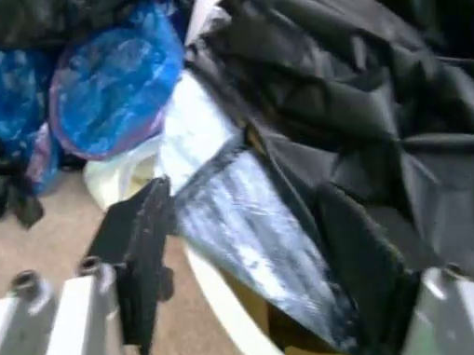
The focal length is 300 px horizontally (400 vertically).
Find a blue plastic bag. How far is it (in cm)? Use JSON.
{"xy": [114, 81], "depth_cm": 55.7}
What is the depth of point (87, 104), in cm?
54.4
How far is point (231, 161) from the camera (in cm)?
14.4
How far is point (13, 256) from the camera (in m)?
0.45
